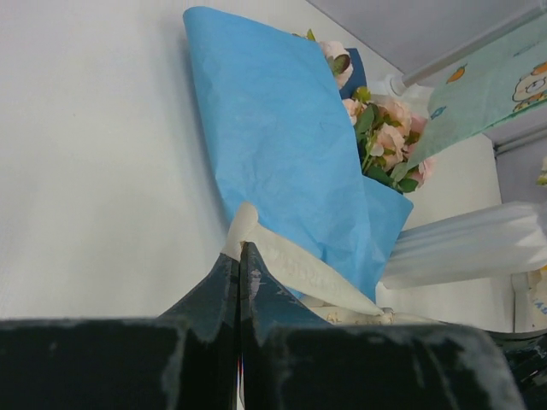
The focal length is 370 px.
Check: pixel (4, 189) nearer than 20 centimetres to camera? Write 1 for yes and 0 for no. 0
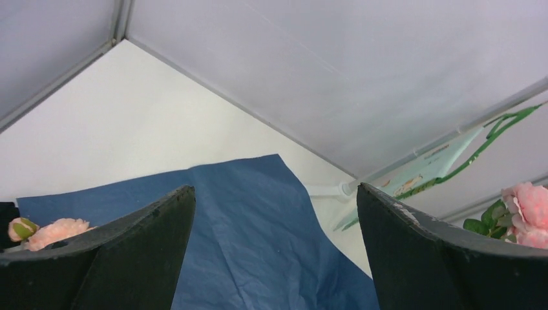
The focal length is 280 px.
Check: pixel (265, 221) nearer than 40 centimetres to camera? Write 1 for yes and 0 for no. 0
